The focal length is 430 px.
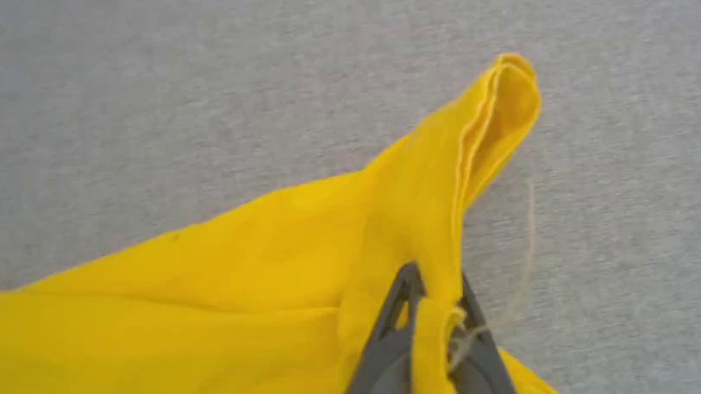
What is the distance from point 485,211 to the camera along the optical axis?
0.491 ft

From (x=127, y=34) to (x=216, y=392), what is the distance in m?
0.16

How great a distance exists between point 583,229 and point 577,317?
1.24 inches

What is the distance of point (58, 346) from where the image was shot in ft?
0.48

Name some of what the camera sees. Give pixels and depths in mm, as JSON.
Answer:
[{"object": "garment", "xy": [165, 357], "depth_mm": 139}]

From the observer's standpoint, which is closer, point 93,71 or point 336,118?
point 336,118

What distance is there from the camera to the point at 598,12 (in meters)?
0.17

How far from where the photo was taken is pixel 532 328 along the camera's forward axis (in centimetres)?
13.6

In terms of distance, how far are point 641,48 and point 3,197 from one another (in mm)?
266

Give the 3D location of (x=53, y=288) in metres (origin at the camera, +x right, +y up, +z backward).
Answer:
(-0.104, -0.033, -0.162)

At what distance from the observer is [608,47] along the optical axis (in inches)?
6.40

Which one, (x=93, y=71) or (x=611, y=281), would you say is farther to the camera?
(x=93, y=71)

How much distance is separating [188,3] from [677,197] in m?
0.22

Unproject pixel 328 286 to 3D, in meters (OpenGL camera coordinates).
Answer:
(-0.007, -0.029, -0.138)

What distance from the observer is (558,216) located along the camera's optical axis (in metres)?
0.14

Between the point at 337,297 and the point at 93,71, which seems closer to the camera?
the point at 337,297

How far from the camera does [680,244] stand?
0.443ft

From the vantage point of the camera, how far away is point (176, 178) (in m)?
0.18
